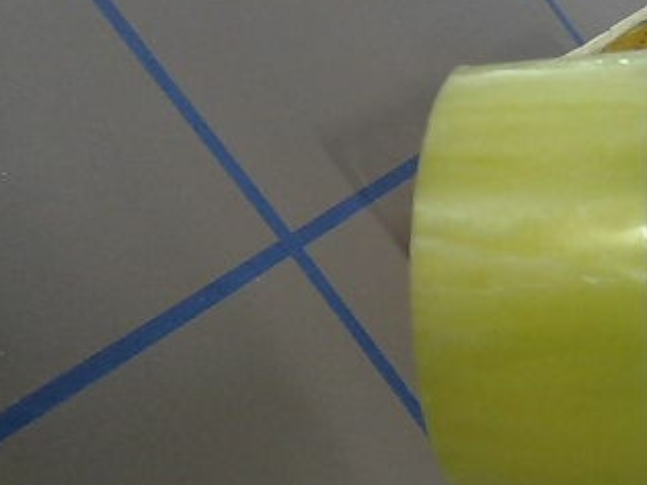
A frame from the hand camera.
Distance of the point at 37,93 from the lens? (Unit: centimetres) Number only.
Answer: 48.2
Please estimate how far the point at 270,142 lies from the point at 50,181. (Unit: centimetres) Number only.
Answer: 13.3
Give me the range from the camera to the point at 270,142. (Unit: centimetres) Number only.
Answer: 54.9
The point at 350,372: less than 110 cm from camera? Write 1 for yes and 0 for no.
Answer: 1
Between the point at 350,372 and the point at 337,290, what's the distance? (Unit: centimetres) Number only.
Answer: 4.8
